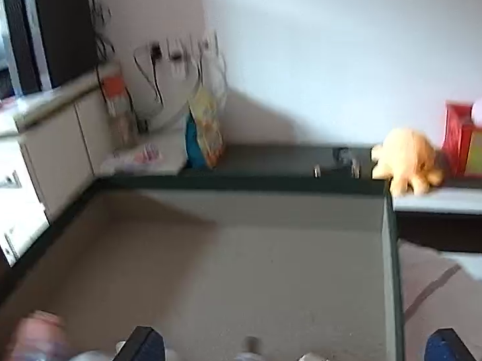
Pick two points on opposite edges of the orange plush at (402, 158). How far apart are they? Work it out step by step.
True size ≈ 18.5 cm
Edges: (383, 140), (433, 188)
Apparent size = √((433 - 383)² + (188 - 140)²) = 69 px
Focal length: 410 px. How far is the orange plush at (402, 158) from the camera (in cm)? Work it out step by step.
Depth = focal length × true size / apparent size = 410 × 18.5 / 69 = 109.9 cm
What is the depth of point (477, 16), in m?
1.02
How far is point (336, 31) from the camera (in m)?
1.12
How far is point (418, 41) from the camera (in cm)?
109.9
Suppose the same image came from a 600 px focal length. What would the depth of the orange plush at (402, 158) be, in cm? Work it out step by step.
Depth = focal length × true size / apparent size = 600 × 18.5 / 69 = 160.9 cm
